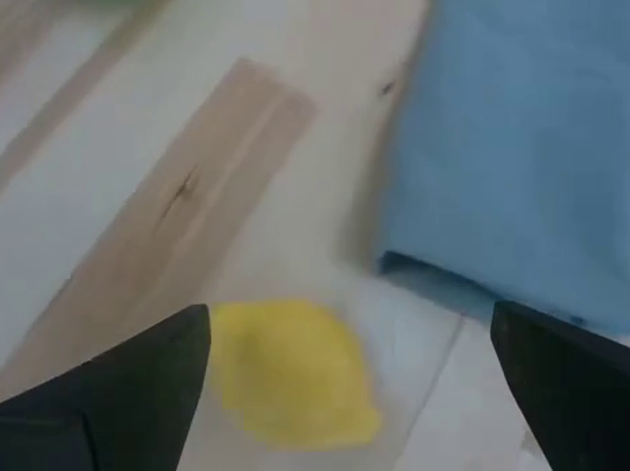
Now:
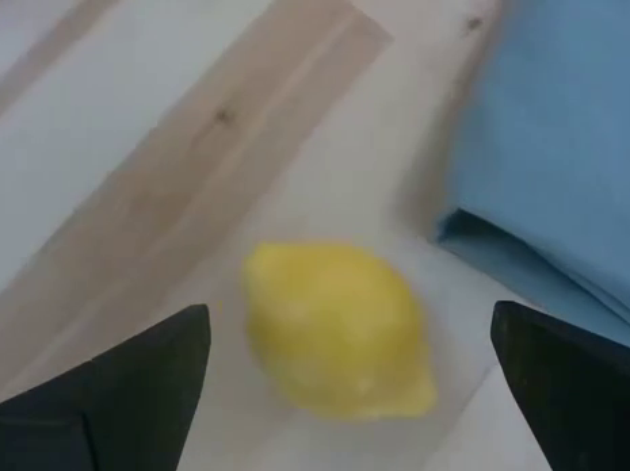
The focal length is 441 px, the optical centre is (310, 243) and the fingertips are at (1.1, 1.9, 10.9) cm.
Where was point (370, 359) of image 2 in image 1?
[328, 393]
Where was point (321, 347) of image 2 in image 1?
[289, 385]
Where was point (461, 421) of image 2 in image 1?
[408, 442]
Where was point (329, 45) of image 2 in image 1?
[268, 119]
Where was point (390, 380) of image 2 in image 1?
[343, 412]
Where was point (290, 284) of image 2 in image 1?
[252, 336]
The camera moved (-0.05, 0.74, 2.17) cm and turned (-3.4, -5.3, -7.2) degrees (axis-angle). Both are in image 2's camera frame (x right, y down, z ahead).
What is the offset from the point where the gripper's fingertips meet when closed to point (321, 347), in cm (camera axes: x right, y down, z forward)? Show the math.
Match in image 1: (289, 385)
Lens distortion: small
Without the rotation = (289, 385) rotated by (3.4, 5.3, 7.2) degrees = (314, 355)
Disparity in y = 355 - 347 = 8 px, too small to triangulate
Estimated depth: about 12.0 cm
Right of the camera = (x - centre x) * depth / focal length = (321 - 310) * 12.0 / 441 = 0.3 cm
Down from the camera = (y - centre y) * depth / focal length = (347 - 243) * 12.0 / 441 = 2.8 cm
From the fingertips = (right, down, depth) - fingertips = (0.3, 2.8, 12.0) - (1.1, 1.9, 10.9) = (-0.8, 0.9, 1.1) cm
Would the fingertips close on that exact spot? maybe
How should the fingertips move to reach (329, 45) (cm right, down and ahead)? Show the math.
Match in image 1: (268, 119)
Lens distortion: small
Without the rotation = (268, 119) rotated by (3.4, 5.3, 7.2) degrees = (326, 89)
Disparity in y = 89 - 45 = 44 px
Pixels from centre = 89 - 243 = -154 px
Depth = (focal length * move down - pixels from centre * move ahead) / disparity = (441 * 0.74 - (-154) * 2.17) / 44 = (326.34 - (-334.18)) / 44 = 660.52 / 44 = 15.0 cm
Right of the camera = (x - centre x) * depth / focal length = (329 - 310) * 15.0 / 441 = 0.6 cm
Down from the camera = (y - centre y) * depth / focal length = (45 - 243) * 15.0 / 441 = -6.7 cm
From the fingertips = (right, down, depth) - fingertips = (0.6, -6.7, 15.0) - (1.1, 1.9, 10.9) = (-0.5, -8.6, 4.1) cm
Would the fingertips close on that exact spot? no
